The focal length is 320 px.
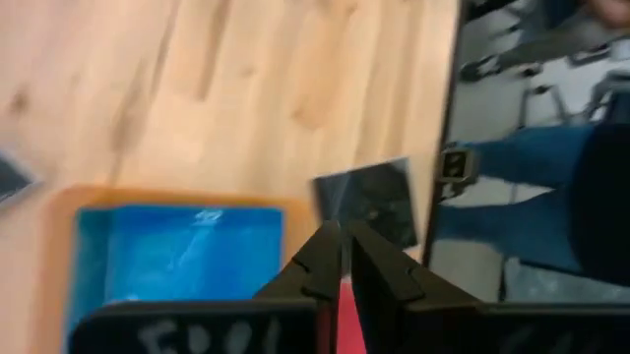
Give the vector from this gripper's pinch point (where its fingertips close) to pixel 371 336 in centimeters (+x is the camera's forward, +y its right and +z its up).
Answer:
(-3.2, 0.3, -1.9)

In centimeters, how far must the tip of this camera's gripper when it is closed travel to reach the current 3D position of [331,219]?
25.8

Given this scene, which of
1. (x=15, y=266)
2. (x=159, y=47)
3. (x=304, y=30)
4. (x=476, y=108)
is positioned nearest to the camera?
(x=15, y=266)

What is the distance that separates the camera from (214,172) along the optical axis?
1.001 ft

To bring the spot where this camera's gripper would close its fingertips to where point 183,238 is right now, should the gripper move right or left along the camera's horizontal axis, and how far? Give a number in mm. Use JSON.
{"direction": "left", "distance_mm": 133}

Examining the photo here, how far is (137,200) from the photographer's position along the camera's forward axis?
0.896ft

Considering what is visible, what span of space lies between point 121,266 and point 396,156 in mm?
326

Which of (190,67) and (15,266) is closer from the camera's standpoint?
(15,266)

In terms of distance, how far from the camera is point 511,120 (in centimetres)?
199.1

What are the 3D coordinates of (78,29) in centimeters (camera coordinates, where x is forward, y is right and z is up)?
(25.1, -19.1, 12.0)

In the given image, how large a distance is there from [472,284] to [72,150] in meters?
1.94

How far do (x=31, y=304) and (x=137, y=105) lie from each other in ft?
0.57

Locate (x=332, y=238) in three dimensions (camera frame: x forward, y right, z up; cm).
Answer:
(9.0, 0.4, -1.6)

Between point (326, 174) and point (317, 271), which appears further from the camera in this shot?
point (326, 174)

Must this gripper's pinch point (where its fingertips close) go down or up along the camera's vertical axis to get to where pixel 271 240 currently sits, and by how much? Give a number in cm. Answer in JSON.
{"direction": "down", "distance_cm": 4.4}

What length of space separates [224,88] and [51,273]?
0.689 feet

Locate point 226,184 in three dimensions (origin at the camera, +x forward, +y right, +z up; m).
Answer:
(0.311, -0.089, -0.004)

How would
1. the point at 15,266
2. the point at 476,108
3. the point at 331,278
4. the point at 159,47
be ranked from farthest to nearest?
the point at 476,108 > the point at 159,47 > the point at 15,266 > the point at 331,278

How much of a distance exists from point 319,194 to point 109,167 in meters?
0.20

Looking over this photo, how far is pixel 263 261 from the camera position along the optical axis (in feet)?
1.08

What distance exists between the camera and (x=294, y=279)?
0.07 metres

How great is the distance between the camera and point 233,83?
313mm

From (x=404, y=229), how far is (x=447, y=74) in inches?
9.39

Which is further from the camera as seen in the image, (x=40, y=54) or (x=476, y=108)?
(x=476, y=108)

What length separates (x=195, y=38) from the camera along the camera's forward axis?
0.29 m

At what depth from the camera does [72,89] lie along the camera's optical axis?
25.0cm

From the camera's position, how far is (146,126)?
276mm
